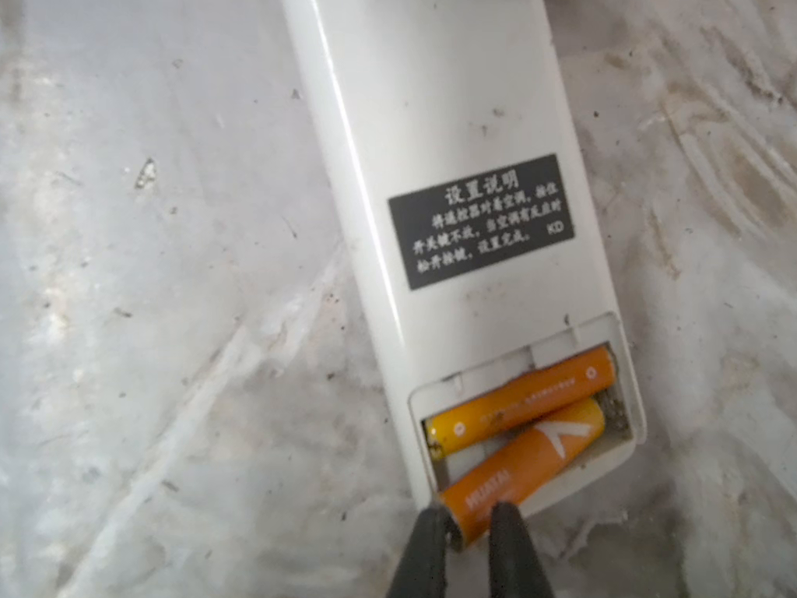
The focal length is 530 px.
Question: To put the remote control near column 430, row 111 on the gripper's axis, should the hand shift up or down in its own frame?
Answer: Up

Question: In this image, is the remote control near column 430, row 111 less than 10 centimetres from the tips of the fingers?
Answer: Yes

